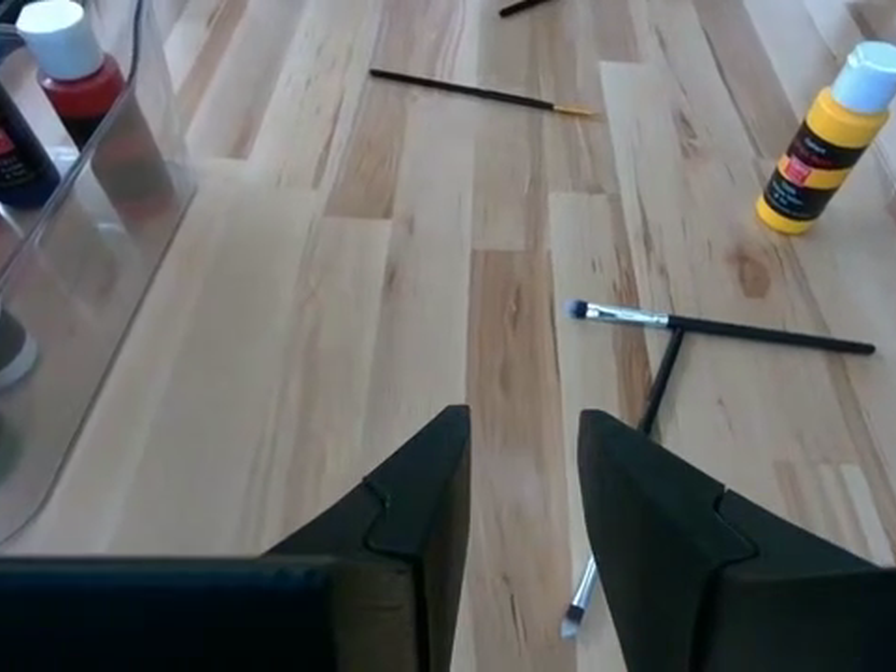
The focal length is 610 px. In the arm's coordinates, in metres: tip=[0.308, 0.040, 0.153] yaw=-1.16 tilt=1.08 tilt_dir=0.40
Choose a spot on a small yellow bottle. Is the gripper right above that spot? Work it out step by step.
Small yellow bottle: at (848, 114)
Spot straight below the gripper: (499, 657)
Error right in the picture ≈ 0.169 m
Error up in the picture ≈ 0.213 m
Picture right, in the arm's axes = (cos(yaw), sin(yaw)) = (cos(-1.16), sin(-1.16)) = (0.399, -0.917)
Picture up, in the arm's axes = (-sin(yaw), cos(yaw)) = (0.917, 0.399)
Move = error right · picture right + error up · picture up = 0.169 · (0.399, -0.917) + 0.213 · (0.917, 0.399) = (0.263, -0.070) m
New position = tip + move = (0.308, 0.040) + (0.263, -0.070) = (0.571, -0.030) m
Distance to move = √(0.263² + (-0.070)²) = 0.272 m
Lined up (within 0.02 m)? 0.272 ≥ 0.02, so no
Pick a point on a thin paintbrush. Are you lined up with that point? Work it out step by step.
Thin paintbrush: at (486, 94)
Spot straight below the gripper: (499, 657)
Error right in the picture ≈ -0.002 m
Error up in the picture ≈ 0.334 m
Picture right, in the arm's axes = (cos(yaw), sin(yaw)) = (cos(-1.16), sin(-1.16)) = (0.399, -0.917)
Picture up, in the arm's axes = (-sin(yaw), cos(yaw)) = (0.917, 0.399)
Move = error right · picture right + error up · picture up = -0.002 · (0.399, -0.917) + 0.334 · (0.917, 0.399) = (0.305, 0.135) m
New position = tip + move = (0.308, 0.040) + (0.305, 0.135) = (0.613, 0.175) m
Distance to move = √(0.305² + 0.135²) = 0.334 m
Lined up (within 0.02 m)? 0.334 ≥ 0.02, so no
